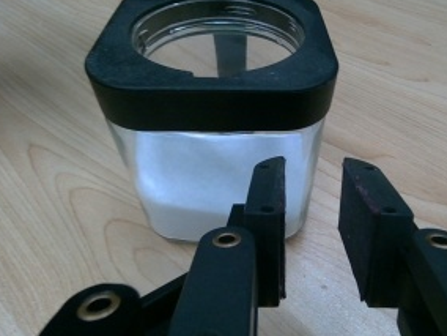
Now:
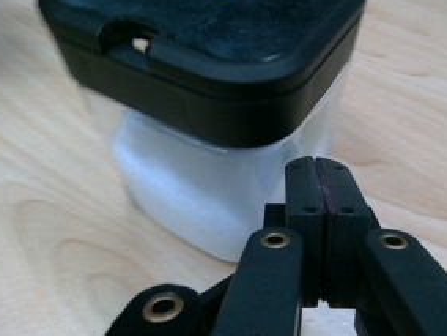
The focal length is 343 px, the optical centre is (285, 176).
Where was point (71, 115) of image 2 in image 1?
hidden
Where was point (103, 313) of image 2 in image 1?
[146, 278]
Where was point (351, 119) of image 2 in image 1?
[359, 119]
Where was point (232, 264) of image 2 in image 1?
hidden
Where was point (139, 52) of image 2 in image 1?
moved
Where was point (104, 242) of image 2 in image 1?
[144, 221]
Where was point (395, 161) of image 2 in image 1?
[400, 155]
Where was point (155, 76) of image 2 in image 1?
moved
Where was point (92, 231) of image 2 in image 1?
[133, 212]
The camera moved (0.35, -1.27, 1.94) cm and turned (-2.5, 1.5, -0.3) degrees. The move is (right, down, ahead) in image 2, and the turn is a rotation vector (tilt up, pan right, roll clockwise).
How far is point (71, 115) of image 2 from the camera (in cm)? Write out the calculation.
Match in image 1: hidden, so can't triangulate
Estimated depth ≈ 18.0 cm
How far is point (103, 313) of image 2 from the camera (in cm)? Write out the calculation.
Match in image 1: (146, 278)
Lens distortion: small
Corrected for the turn = (146, 278) rotated by (2.5, -1.5, 0.3) degrees = (137, 262)
Parallax in y = 262 − 313 = -51 px
Pixels from centre = 262 − 176 = 86 px
Depth = (focal length × move down − pixels from centre × move ahead) ÷ parallax = (343 × (-1.27) − 86 × 1.94) ÷ (-51) = (-435.61 − 166.84) ÷ (-51) = -602.45 ÷ (-51) = 11.8 cm
